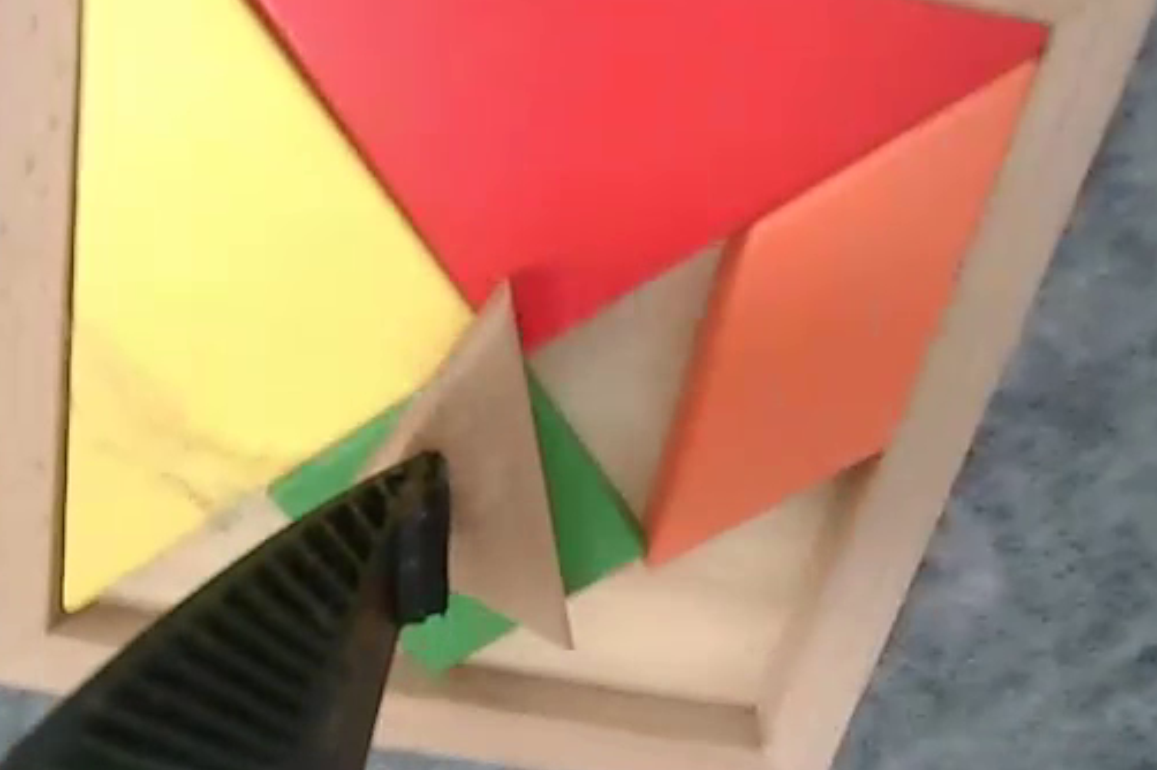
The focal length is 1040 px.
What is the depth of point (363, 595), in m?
0.103
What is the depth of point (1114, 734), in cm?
15.8
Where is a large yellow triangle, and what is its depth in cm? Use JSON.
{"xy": [213, 275], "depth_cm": 12.1}
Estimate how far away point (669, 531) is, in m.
0.134
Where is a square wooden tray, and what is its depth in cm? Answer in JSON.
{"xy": [21, 227], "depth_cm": 11.9}
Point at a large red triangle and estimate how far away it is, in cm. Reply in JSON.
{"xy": [602, 68], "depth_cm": 11.2}
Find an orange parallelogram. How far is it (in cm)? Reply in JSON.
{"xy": [821, 321], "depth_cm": 12.3}
